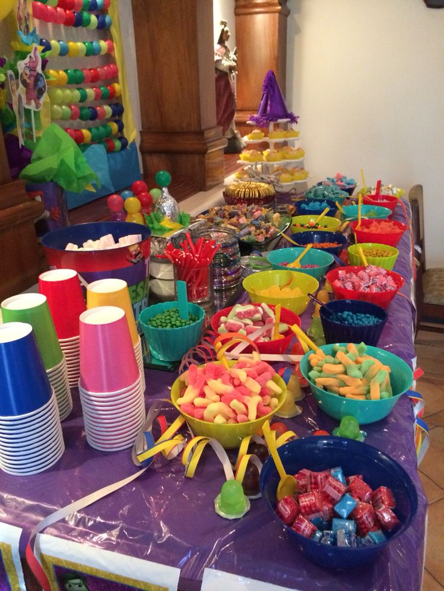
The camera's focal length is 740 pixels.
Query: Quick one: the teal plastic bowl at 362,406 or the bowl of pink candy at 341,500, which is farther out from the camera?
Result: the teal plastic bowl
Query: Give the depth of the blue plastic bowl at 350,466 relative to the camera.
Result: 94.5cm
Query: how far is it the blue plastic bowl at 350,466 to the yellow plastic bowl at 227,431
Result: 16.8cm
Query: How far is the red plastic bowl at 268,344 from me, looking through this camera?
Result: 120.4cm
Query: I'd like the distance from the camera to the yellow plastic bowl at 227,431.
Result: 99.0cm
Query: is the surface at 199,475 closer than 40cm to the camera
(Y/N)
Result: N
